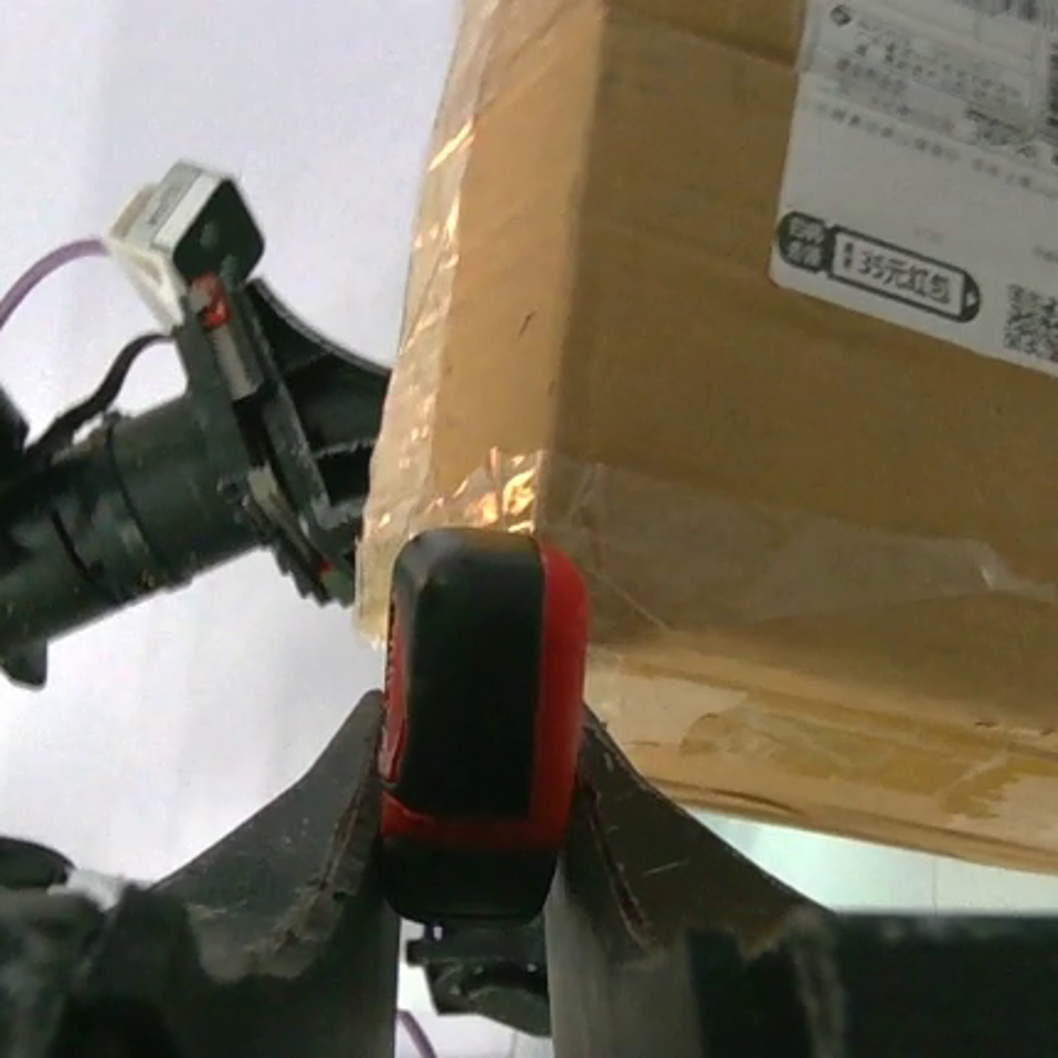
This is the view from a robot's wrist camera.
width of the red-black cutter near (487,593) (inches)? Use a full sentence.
To grasp the red-black cutter near (487,593), the gripper must open about 0.7 inches.
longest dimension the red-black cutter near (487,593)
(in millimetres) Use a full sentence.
The span of the red-black cutter near (487,593) along its longest direction is 40 millimetres.
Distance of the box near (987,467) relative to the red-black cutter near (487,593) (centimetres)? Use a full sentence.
A straight line from the red-black cutter near (487,593) to the box near (987,467) would be 14.5 centimetres long.
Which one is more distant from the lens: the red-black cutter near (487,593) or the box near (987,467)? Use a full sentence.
Out of the red-black cutter near (487,593) and the box near (987,467), the one further from the camera is the box.
